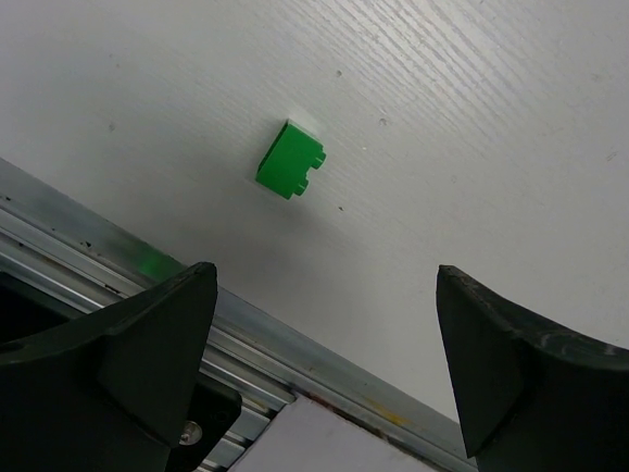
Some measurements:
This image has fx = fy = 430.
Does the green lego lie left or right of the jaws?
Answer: Left.
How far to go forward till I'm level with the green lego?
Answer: 74 millimeters.
